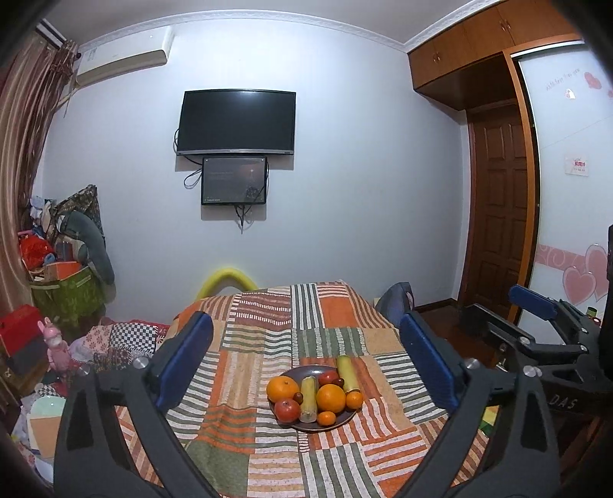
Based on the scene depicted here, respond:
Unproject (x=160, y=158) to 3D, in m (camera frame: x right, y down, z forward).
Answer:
(-0.920, -0.558, 1.195)

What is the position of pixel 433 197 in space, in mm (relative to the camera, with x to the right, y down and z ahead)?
(1081, -431, 1787)

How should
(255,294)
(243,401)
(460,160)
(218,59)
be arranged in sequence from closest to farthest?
(243,401) < (255,294) < (218,59) < (460,160)

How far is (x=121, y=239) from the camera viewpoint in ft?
3.937

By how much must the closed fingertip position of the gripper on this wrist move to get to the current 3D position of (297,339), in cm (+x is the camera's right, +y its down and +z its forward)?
(-2.7, 22.9, 50.3)

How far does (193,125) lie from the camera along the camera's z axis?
1.153 metres

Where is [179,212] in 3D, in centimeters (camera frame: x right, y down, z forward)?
(-79.4, -21.3, 129.6)

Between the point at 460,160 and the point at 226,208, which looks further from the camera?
the point at 460,160

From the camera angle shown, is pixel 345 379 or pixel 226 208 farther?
pixel 226 208

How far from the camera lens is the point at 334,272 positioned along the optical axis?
1.653m

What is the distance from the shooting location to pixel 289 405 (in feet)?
1.157

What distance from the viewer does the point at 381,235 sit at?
1704 mm

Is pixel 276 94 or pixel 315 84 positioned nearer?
pixel 276 94

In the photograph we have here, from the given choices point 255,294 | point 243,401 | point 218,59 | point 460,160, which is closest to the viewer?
point 243,401

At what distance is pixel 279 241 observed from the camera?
150.6 centimetres

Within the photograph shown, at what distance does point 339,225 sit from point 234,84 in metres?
1.210

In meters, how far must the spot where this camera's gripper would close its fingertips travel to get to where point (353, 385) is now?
0.389

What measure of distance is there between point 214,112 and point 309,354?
1371 mm

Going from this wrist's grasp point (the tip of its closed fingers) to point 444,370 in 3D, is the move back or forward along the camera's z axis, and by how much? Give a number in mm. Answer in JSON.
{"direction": "back", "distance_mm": 59}

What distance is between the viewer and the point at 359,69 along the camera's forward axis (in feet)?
4.623

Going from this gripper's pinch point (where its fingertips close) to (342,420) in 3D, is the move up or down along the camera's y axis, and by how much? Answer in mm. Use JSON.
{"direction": "down", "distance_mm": 291}

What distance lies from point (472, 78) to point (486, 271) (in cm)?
164.1

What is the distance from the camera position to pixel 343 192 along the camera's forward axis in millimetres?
1560

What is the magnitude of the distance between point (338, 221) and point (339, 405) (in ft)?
4.323

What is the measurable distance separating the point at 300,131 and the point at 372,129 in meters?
0.545

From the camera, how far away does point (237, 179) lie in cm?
128.9

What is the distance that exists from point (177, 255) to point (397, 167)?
65.98 inches
